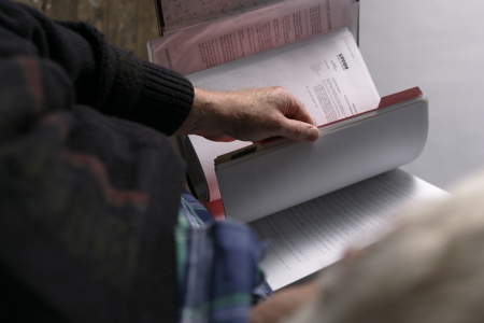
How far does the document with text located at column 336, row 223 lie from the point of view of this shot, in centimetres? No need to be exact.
86 centimetres
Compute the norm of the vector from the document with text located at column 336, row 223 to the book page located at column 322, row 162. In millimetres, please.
81 millimetres
